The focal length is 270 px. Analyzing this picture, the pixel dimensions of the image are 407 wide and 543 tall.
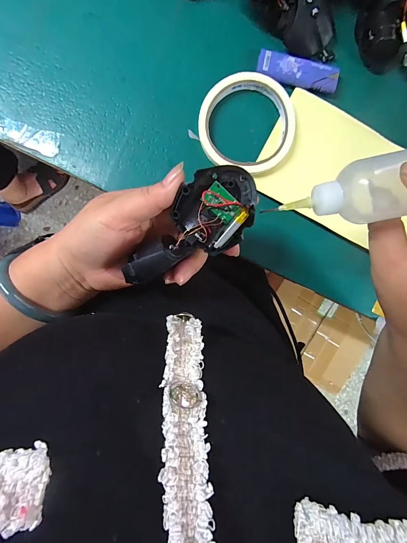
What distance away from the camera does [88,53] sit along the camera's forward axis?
10.41 inches

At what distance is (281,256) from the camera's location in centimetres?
29.7

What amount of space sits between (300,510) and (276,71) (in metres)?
0.34

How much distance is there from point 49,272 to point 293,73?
286 millimetres

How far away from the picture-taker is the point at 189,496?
11.9 centimetres

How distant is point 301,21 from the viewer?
25.1 centimetres

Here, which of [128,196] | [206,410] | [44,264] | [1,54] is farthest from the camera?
[1,54]

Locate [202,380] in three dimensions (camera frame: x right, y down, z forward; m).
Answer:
(0.000, 0.062, 0.154)

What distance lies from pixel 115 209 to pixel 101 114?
0.482 ft

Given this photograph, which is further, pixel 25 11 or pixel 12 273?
pixel 25 11

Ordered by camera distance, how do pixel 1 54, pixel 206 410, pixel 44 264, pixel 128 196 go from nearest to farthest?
pixel 206 410, pixel 128 196, pixel 44 264, pixel 1 54

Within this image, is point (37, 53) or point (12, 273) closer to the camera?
point (12, 273)

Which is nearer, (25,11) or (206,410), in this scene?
(206,410)

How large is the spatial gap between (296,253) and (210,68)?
20.6 centimetres

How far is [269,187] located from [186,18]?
0.598ft

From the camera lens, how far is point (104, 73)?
0.27 meters

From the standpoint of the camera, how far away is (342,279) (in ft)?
0.93

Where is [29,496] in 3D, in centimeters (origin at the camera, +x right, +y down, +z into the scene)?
(-6.6, 8.5, 10.4)

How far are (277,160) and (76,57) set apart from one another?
0.22 m

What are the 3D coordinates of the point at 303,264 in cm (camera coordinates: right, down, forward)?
(10.9, -0.8, 29.5)

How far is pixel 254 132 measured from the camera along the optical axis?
0.914 ft

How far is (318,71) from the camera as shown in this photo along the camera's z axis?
0.26m

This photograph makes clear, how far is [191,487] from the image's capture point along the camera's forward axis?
0.12 meters
